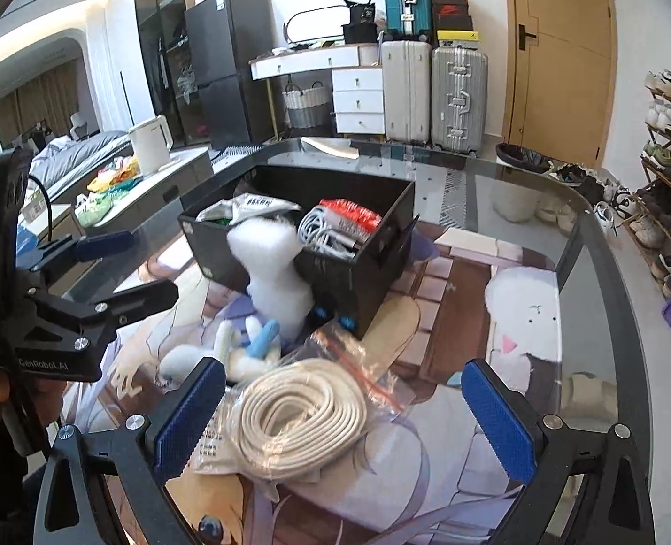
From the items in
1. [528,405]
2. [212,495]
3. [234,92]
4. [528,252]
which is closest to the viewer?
[528,405]

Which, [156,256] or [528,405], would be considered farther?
[156,256]

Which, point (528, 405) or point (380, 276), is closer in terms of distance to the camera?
point (528, 405)

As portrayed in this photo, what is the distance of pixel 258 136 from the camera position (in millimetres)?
2131

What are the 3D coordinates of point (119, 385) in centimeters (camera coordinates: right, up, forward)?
(-18.4, -9.3, 18.0)

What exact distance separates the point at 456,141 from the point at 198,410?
6.226 ft

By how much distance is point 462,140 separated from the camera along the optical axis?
1544 millimetres

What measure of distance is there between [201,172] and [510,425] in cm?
122.4

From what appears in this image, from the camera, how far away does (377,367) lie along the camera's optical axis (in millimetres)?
184

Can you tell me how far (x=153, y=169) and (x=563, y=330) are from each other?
129.9 cm

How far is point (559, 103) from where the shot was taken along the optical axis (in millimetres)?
1380

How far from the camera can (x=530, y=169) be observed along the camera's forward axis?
0.859 meters

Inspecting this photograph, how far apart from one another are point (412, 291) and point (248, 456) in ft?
0.576

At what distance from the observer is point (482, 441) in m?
0.136

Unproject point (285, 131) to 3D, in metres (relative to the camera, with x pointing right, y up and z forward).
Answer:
(-0.420, 1.165, 2.163)

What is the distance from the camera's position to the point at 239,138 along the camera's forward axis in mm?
2127

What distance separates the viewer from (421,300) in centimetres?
22.6

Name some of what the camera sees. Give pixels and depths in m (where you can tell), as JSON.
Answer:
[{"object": "white-and-blue plush toy", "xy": [245, 345]}, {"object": "black open box", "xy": [367, 280], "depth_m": 0.180}, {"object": "printed anime mat", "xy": [494, 294], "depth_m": 0.223}, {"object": "white kettle", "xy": [149, 143], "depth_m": 0.887}, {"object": "clear bag", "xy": [302, 416]}]
